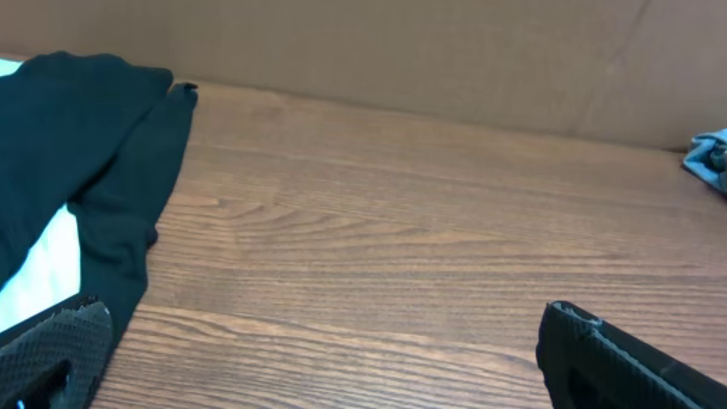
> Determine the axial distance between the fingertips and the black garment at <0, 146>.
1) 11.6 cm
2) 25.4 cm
2)
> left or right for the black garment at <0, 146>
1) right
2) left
2)
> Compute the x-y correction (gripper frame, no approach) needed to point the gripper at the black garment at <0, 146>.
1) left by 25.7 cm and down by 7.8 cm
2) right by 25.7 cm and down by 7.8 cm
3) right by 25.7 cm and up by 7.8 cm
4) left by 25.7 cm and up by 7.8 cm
1)
